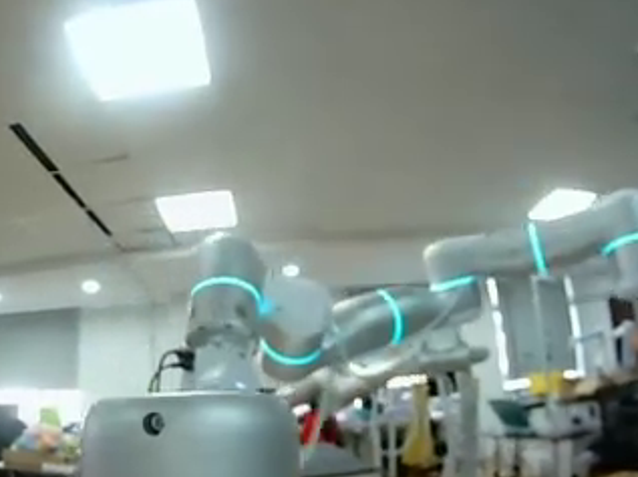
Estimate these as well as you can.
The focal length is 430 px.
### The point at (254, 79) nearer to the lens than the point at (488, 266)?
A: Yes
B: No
B

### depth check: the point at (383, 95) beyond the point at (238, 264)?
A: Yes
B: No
A

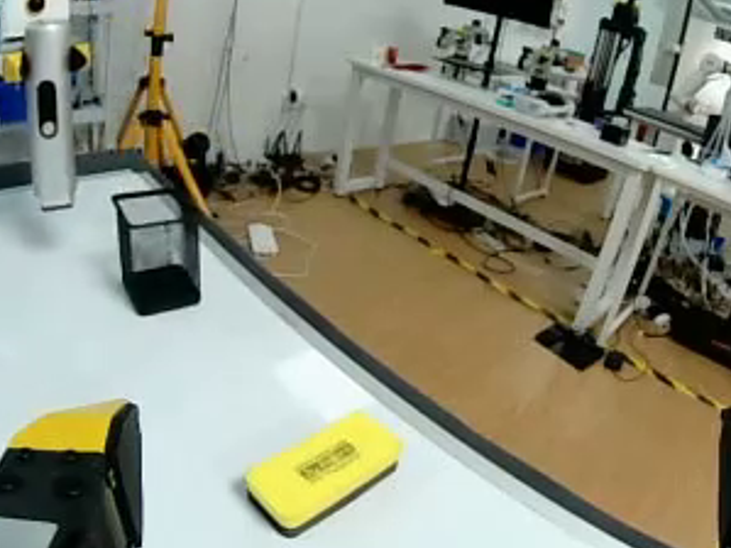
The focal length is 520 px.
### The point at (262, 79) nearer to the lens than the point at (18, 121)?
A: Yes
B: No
B

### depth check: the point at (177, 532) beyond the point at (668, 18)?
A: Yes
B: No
B

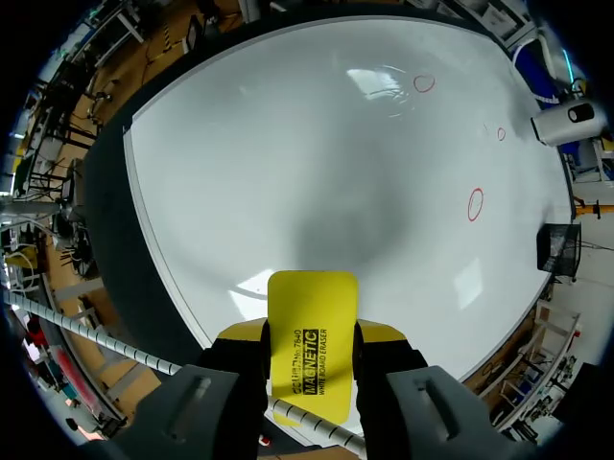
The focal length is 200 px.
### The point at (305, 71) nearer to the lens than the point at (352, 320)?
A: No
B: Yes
A

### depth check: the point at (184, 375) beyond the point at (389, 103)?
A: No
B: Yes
A

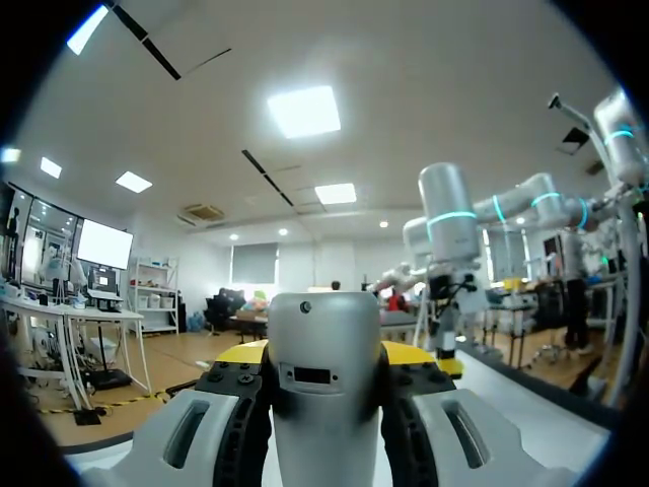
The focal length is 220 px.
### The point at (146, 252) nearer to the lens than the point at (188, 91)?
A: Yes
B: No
B

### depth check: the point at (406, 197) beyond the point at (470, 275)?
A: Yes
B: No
A

